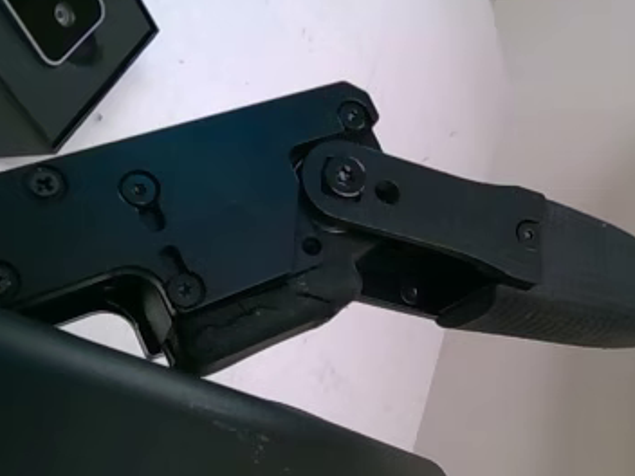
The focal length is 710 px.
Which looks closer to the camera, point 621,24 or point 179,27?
point 179,27

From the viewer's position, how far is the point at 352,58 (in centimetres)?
61.4

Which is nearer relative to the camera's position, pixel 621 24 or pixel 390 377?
pixel 390 377

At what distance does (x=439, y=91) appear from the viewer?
31.90 inches

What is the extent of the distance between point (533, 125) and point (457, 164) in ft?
0.786

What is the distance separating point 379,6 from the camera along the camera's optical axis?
662 mm

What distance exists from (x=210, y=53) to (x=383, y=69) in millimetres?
266

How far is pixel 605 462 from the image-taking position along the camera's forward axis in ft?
2.245

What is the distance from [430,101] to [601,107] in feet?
1.256

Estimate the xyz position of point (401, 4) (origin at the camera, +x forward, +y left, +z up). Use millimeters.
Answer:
(706, -84, 228)

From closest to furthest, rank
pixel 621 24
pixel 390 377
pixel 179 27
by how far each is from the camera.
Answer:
pixel 179 27
pixel 390 377
pixel 621 24

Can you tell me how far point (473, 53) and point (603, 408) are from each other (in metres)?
0.476

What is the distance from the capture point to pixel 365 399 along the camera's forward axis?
25.33 inches

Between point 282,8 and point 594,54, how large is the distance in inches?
29.22

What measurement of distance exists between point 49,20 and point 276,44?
0.240m

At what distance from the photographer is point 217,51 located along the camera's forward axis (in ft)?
1.481

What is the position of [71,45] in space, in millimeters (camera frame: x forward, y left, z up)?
(298, 96, 76)

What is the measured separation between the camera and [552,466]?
0.700m

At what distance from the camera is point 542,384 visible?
2.496 ft

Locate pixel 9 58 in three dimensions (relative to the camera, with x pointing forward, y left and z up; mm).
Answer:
(276, 111, 65)

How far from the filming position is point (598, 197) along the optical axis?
0.943 metres

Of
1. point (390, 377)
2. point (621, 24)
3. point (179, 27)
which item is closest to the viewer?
point (179, 27)
